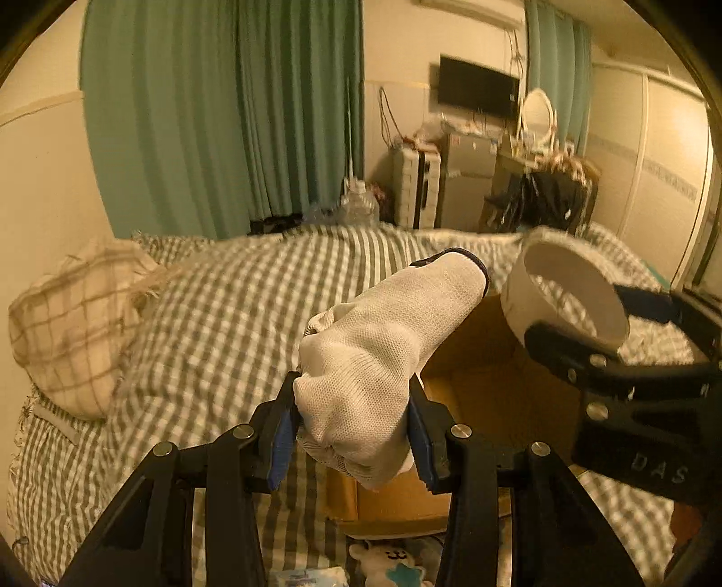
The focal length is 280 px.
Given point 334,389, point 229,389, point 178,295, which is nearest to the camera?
point 334,389

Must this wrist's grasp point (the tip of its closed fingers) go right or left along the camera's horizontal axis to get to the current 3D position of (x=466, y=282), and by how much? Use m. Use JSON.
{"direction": "right", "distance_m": 0.056}

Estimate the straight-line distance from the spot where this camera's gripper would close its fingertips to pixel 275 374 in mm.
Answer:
170

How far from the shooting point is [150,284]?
29.9 cm

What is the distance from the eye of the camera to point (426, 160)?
1.600 metres

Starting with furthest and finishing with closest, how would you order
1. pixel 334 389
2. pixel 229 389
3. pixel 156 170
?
pixel 156 170 > pixel 229 389 > pixel 334 389

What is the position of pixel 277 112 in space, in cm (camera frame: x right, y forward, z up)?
(-54.6, 163.4, 143.5)

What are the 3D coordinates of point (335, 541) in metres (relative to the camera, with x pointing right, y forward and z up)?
(-0.013, 0.171, -0.197)

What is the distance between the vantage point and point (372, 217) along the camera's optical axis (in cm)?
165.4

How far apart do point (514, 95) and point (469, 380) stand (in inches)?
100.10

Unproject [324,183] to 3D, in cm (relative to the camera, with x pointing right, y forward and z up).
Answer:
(-21.9, 206.3, 98.5)

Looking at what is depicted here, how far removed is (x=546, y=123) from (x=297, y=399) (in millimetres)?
2849

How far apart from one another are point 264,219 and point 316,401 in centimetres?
230.4

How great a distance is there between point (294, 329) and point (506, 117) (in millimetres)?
2529

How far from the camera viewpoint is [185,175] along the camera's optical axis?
3.337 feet

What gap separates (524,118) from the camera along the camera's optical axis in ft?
5.325

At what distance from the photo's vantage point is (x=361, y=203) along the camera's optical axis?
1599 mm

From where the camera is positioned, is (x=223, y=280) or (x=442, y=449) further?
(x=223, y=280)

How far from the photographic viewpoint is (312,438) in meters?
0.101

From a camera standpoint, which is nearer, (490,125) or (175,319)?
(175,319)

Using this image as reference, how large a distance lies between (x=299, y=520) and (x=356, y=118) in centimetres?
225.2

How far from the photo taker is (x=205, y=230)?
128.8 centimetres

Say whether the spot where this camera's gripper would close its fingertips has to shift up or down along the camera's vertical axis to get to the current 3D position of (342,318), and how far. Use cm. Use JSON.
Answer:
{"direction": "up", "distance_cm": 3.0}

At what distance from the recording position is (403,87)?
1.611m

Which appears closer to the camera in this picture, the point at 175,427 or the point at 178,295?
the point at 175,427

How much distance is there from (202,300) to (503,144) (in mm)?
2458

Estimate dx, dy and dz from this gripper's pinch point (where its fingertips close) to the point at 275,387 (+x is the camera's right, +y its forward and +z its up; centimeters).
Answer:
(-7.7, 13.7, -4.8)
